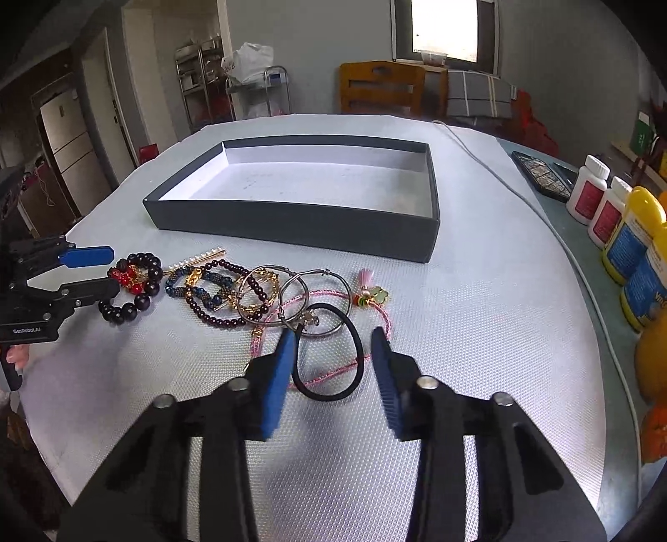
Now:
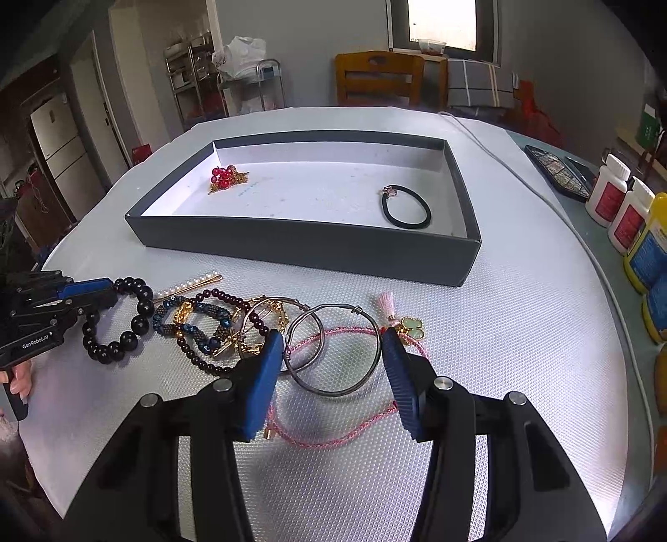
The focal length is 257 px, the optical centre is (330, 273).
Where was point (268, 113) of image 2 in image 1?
[273, 118]
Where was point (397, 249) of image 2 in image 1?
[370, 227]
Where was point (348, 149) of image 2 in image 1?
[342, 152]
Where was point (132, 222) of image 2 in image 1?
[149, 206]
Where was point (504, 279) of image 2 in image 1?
[470, 260]
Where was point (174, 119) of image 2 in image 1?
[182, 120]
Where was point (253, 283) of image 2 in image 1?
[253, 256]
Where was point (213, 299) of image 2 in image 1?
[219, 268]
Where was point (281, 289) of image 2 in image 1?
[275, 261]
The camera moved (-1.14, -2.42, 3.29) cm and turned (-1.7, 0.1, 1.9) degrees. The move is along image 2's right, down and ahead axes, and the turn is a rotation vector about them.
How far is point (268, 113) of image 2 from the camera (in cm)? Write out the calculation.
Same point in image 1: (273, 118)
Lens distortion: too large to triangulate
Depth by eye ≈ 51.6 cm
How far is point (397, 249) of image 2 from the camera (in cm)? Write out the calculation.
Same point in image 1: (370, 227)
Lens distortion: small
With the camera's turn undone = (370, 227) rotated by (1.7, -0.1, -1.9) degrees = (368, 218)
Shift in y = 218 - 249 = -31 px
Pixels from centre = 218 - 273 = -55 px
Depth = (focal length · move down - pixels from centre · move ahead) / shift = (257 · (-2.42) - (-55) · 3.29) / (-31) = (-621.94 - (-180.95)) / (-31) = -440.99 / (-31) = 14.2 cm
